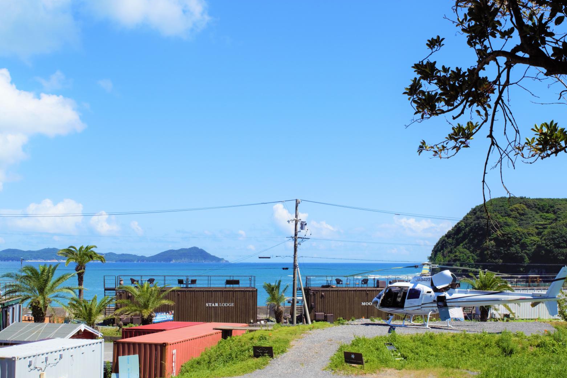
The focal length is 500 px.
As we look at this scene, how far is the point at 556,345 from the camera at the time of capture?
22.3 meters

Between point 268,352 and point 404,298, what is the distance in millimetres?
7371

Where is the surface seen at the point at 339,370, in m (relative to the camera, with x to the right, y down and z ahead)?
(2.23, 7.18, 19.81)

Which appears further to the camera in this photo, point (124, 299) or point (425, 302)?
point (124, 299)

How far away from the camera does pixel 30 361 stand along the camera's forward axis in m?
17.3

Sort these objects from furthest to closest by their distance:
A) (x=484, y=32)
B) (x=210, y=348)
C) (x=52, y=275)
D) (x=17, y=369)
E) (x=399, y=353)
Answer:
(x=52, y=275) > (x=210, y=348) > (x=399, y=353) > (x=17, y=369) > (x=484, y=32)

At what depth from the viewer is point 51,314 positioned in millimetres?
46975

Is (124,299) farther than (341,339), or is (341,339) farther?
(124,299)

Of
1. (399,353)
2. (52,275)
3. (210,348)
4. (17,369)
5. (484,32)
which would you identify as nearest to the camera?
(484,32)

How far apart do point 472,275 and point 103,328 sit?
88.8 feet

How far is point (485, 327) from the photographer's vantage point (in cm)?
2864

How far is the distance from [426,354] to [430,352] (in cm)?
31

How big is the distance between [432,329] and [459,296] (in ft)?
9.75

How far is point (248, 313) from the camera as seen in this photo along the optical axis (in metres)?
38.3

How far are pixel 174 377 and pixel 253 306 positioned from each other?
17930 millimetres

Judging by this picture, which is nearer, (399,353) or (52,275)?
(399,353)

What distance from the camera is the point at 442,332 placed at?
82.7ft

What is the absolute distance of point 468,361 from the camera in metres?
20.4

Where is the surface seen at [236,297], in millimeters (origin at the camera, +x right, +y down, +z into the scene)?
(-3536, 8256, 38392)

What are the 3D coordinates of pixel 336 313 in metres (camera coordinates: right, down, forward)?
(4.15, 9.69, 39.18)

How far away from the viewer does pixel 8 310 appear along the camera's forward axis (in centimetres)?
2995

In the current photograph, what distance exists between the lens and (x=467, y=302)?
24588 mm

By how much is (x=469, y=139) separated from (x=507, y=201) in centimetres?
95
